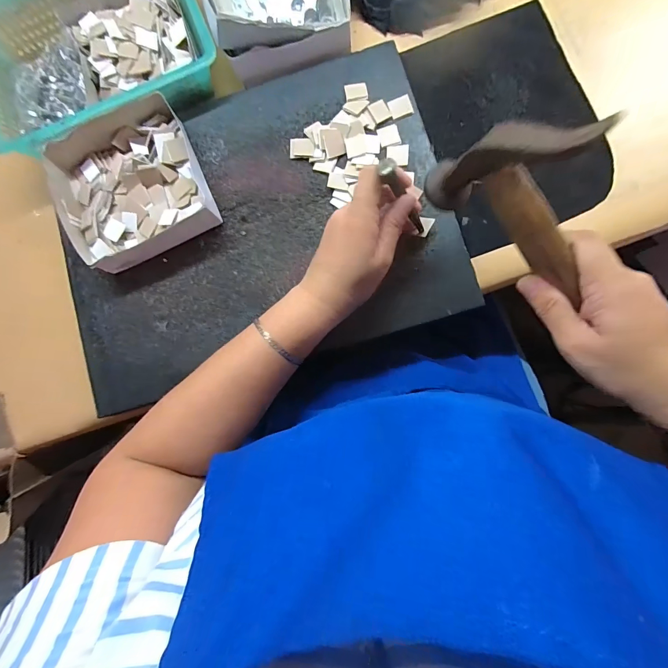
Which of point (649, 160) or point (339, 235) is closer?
point (339, 235)

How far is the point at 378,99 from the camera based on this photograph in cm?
35.6

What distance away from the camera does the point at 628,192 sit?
13.85 inches

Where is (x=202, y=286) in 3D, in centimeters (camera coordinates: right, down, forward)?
(-13.6, -4.9, 35.6)

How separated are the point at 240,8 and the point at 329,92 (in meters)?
0.125

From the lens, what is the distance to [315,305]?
0.963 ft

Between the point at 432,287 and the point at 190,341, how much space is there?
252 mm

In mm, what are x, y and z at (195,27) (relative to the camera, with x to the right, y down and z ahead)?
(-138, -306, 344)

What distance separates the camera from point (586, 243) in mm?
234

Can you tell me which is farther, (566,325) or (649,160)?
(649,160)

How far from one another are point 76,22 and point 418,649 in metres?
0.622

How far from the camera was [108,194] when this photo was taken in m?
0.357

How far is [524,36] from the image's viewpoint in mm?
374

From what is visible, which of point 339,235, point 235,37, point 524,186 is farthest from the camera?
point 235,37

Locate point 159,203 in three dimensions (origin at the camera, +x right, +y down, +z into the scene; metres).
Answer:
(-0.179, -0.134, 0.354)

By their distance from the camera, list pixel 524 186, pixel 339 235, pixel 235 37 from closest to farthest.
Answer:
1. pixel 524 186
2. pixel 339 235
3. pixel 235 37

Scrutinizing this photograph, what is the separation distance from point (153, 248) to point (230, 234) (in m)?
0.077

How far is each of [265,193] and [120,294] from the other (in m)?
0.188

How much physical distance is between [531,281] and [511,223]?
46mm

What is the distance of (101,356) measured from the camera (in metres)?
0.359

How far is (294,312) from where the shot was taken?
0.296m

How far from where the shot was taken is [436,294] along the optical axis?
342 millimetres
